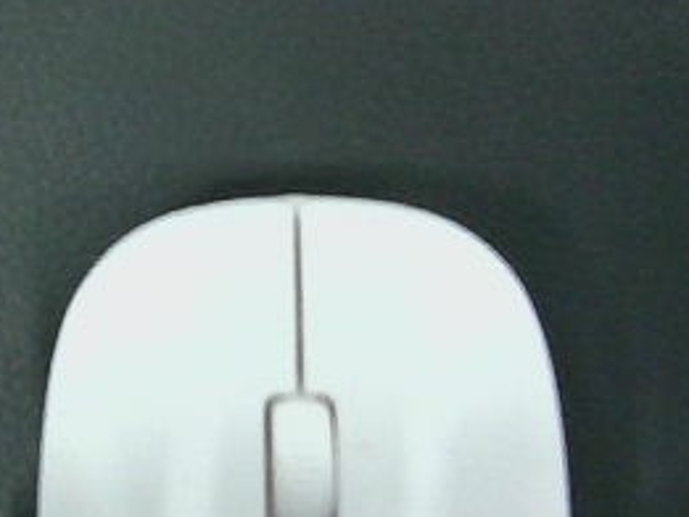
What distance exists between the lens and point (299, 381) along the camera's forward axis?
131 mm

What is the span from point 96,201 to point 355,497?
0.05 m

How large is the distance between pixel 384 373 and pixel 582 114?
0.04 m

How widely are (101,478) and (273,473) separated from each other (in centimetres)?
1.9

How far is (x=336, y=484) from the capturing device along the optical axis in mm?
132

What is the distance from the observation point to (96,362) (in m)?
0.13

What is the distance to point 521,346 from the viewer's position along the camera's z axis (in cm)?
13.4

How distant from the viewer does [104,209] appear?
0.14 meters

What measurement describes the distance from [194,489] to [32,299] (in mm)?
34

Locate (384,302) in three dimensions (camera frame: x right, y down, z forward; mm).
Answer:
(4, 5, 132)

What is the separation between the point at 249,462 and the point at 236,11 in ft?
0.17

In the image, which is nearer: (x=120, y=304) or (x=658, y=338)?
(x=120, y=304)

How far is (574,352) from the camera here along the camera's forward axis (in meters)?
0.15

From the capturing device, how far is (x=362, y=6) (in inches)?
5.58

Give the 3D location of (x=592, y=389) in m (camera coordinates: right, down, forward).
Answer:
(0.030, 0.016, 0.153)

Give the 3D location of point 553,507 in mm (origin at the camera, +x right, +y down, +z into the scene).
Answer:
(22, 27, 135)

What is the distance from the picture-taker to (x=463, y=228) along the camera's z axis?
0.486 feet

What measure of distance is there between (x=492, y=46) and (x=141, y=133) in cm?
4.2

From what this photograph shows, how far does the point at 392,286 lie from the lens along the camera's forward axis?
133mm
